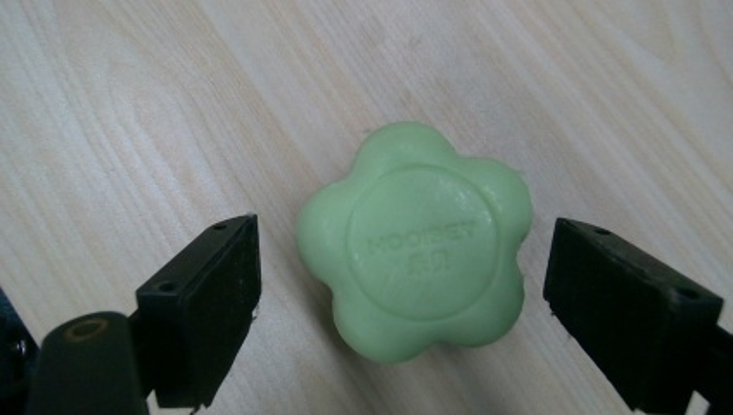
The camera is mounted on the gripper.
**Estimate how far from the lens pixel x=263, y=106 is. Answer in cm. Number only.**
13.1

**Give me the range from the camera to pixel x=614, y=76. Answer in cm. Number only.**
13.6

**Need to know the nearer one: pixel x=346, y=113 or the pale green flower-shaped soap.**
pale green flower-shaped soap

